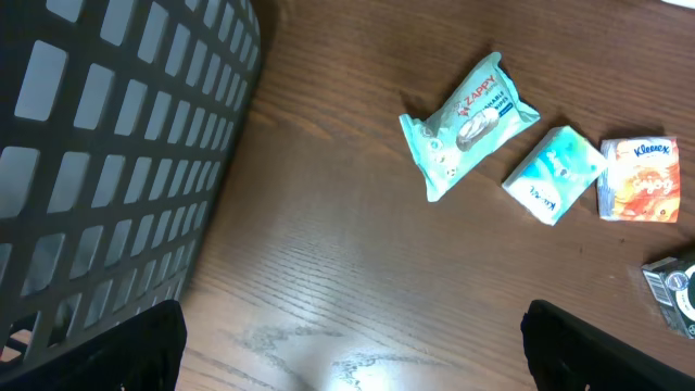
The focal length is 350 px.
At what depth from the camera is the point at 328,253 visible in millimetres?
349

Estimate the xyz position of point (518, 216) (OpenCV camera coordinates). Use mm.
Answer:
(160, 20, 333)

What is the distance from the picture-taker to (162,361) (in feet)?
0.291

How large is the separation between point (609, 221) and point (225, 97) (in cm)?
36.1

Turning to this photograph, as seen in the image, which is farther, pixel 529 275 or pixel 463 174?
pixel 529 275

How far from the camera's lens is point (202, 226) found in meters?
0.343

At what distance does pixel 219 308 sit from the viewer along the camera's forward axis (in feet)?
1.181

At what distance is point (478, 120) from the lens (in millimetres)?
297

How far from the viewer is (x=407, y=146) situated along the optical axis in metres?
0.339

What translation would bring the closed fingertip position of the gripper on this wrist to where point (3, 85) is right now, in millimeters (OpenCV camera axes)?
(-101, -66, 8)

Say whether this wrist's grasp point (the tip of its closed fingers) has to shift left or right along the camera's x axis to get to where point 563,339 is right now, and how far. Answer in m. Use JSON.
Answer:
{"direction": "right", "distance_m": 0.046}

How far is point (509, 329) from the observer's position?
338 mm

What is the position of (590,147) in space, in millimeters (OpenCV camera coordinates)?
(205, -42, 299)

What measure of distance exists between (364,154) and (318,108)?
0.209ft

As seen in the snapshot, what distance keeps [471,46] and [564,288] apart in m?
0.246

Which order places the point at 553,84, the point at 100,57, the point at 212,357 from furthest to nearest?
the point at 212,357
the point at 553,84
the point at 100,57

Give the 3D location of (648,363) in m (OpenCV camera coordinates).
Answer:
(0.052, 0.029, 0.061)

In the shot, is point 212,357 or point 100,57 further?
point 212,357

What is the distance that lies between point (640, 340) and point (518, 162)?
203 mm

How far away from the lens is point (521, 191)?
304mm

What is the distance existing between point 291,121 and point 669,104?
1.151ft

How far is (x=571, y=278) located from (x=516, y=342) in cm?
8.1

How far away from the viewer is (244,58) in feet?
0.958

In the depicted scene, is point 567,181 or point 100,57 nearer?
point 100,57

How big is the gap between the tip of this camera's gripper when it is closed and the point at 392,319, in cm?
27.0

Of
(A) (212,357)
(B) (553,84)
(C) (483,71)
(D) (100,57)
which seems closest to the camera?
(D) (100,57)

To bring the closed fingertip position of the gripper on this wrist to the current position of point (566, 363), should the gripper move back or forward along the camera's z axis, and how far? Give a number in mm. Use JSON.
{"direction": "back", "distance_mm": 23}
